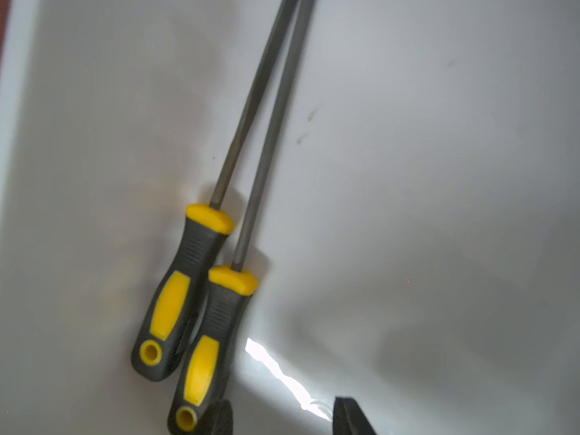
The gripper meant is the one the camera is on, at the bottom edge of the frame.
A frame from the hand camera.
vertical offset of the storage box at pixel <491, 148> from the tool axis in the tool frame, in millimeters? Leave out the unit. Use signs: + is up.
65
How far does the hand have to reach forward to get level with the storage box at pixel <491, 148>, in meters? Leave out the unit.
0.04
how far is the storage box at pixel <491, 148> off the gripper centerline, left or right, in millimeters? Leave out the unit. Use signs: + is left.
-61
